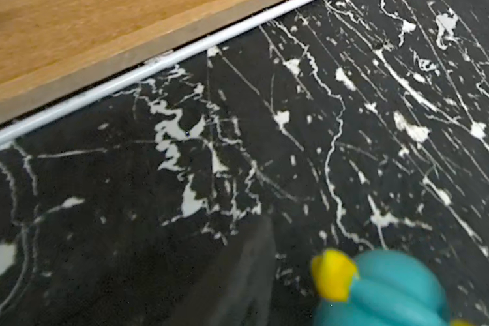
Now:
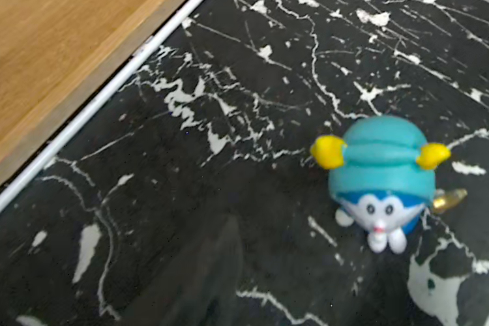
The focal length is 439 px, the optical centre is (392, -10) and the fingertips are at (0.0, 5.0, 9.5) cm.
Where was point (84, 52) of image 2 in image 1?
[98, 39]
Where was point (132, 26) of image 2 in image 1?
[158, 32]
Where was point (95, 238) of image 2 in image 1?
[5, 263]
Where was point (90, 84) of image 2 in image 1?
[88, 76]
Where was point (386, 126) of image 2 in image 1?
[411, 270]
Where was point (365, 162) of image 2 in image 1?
[374, 311]
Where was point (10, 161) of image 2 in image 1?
out of view
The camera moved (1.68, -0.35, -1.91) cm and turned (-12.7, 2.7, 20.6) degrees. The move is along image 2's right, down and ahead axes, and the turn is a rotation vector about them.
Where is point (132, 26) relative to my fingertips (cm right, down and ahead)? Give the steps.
In image 1: (158, 32)
Lens distortion: small
With the camera's turn undone = (158, 32) rotated by (12.7, -2.7, -20.6) degrees = (148, 21)
Disparity in x = 148 - 132 = 16 px
Pixels from centre = 148 - 392 = -244 px
Depth = (focal length × move right - pixels from centre × move ahead) / disparity = (439 × 1.68 - (-244) × (-1.91)) / 16 = (737.52 - 466.04) / 16 = 271.48 / 16 = 17.0 cm
Right of the camera = (x - centre x) × depth / focal length = (132 - 392) × 17.0 / 439 = -10.1 cm
Down from the camera = (y - centre y) × depth / focal length = (26 - (-10)) × 17.0 / 439 = 1.4 cm
Offset = (right, down, depth) - fingertips = (-10.1, 1.4, 17.0) - (0.0, 5.0, 9.5) = (-10.1, -3.6, 7.5) cm
Between the fingers? no
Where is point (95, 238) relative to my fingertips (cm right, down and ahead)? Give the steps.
In image 1: (5, 263)
Lens distortion: small, but non-square pixels can throw off triangulation
Estimated depth ≈ 14.2 cm
Right of the camera ≈ -9.6 cm
Down from the camera ≈ 7.6 cm
Offset = (right, down, depth) - fingertips = (-9.6, 7.6, 14.2) - (0.0, 5.0, 9.5) = (-9.6, 2.6, 4.7) cm
Between the fingers? no
